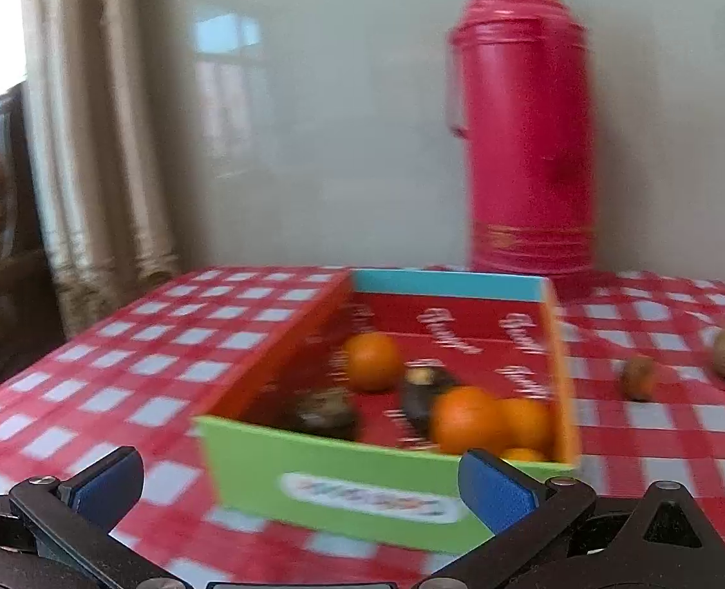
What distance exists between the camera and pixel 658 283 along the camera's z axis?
49.8 centimetres

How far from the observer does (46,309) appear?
0.690 meters

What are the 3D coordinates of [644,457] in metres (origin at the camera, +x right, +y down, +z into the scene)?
(0.168, 0.090, 0.236)

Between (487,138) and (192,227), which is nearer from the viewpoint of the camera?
(487,138)

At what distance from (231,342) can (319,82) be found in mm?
391

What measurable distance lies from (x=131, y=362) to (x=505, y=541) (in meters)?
0.401

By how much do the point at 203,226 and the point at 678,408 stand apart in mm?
685

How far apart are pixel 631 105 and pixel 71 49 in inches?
30.01

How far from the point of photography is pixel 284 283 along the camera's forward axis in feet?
1.927

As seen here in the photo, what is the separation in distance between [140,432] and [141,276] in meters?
0.464

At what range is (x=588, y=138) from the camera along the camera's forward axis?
425 millimetres

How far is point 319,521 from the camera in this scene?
0.662 ft

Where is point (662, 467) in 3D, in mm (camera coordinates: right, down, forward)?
(177, 93, 225)

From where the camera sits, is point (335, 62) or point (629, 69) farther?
point (335, 62)

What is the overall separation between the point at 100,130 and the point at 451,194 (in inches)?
20.20

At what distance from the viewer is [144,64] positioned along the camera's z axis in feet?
2.216

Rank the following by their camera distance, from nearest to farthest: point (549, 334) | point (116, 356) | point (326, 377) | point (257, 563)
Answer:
point (257, 563) < point (549, 334) < point (326, 377) < point (116, 356)

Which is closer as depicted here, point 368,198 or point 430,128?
point 430,128

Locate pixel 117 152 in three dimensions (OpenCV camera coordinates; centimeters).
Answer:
(-36.5, -22.6, 64.4)

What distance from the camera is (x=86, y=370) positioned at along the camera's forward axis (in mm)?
383

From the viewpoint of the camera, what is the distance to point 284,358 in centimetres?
29.5

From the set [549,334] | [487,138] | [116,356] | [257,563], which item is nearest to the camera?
[257,563]

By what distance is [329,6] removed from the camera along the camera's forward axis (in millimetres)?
575
